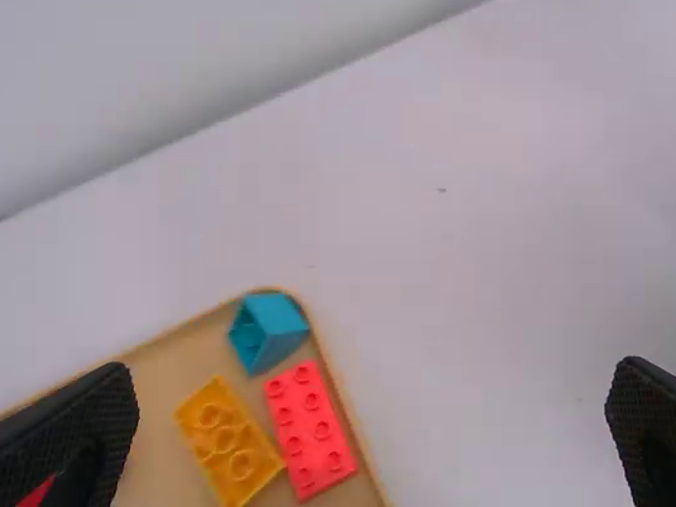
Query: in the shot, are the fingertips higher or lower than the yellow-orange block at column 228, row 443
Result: In the shot, the fingertips appear higher than the yellow-orange block at column 228, row 443.
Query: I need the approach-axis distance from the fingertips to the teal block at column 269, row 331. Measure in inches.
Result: The teal block at column 269, row 331: 5.6 in.
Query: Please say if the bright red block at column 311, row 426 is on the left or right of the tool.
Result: left
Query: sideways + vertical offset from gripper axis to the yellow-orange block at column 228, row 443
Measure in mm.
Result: It's 72 mm to the left and 142 mm down.
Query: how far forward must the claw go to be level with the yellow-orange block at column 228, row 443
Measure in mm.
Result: About 99 mm along the axis.
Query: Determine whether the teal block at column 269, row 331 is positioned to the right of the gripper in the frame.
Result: no
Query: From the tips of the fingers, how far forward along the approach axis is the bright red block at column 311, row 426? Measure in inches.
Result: About 4.2 in along the axis.
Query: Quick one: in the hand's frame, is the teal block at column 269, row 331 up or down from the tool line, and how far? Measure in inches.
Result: The up/down move of the end effector in its own frame that lines it up with the teal block at column 269, row 331 is 4.2 in down.
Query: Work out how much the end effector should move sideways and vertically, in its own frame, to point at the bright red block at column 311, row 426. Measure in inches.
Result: The in-plane displacement from the gripper axis to the bright red block at column 311, row 426 amounts to 1.2 in to the left and 5.5 in down.
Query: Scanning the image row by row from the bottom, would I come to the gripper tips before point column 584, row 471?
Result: No.
